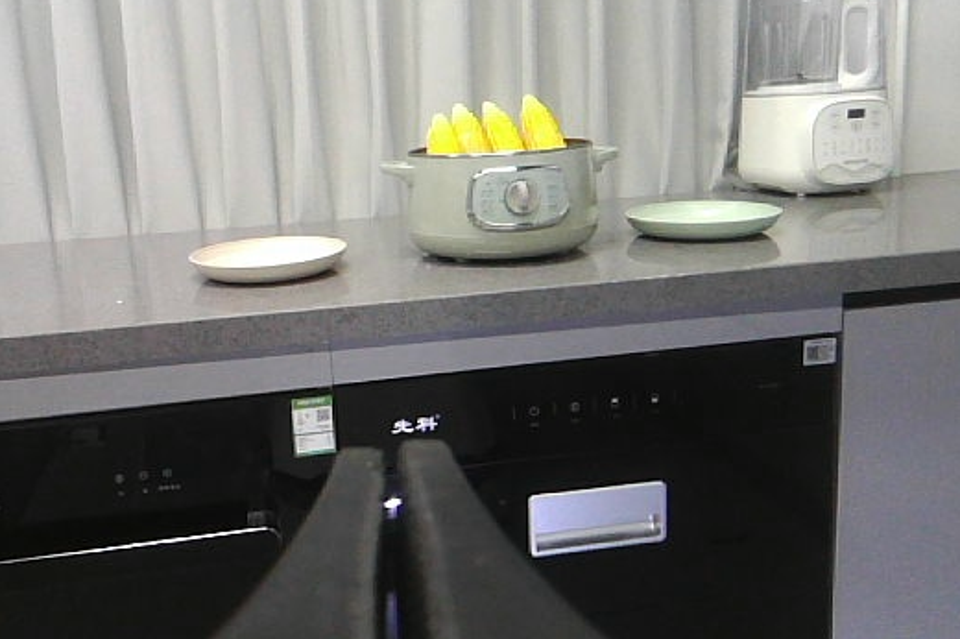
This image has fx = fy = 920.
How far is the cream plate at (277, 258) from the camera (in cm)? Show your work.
True size ~ 18.4 cm
Edges: (195, 264), (342, 254)
Size in pixels = sqrt((342 - 195)**2 + (264 - 254)**2) = 147 px
Distance from the camera = focal length * true size / size in pixels = 920 * 18.4 / 147 = 115.2 cm
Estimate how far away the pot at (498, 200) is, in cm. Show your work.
True size ~ 23.4 cm
Edges: (409, 206), (595, 195)
Size in pixels = sqrt((595 - 409)**2 + (206 - 195)**2) = 186 px
Distance from the camera = focal length * true size / size in pixels = 920 * 23.4 / 186 = 115.7 cm
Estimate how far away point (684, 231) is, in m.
1.165
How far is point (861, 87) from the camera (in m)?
1.458
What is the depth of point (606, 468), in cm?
102.8
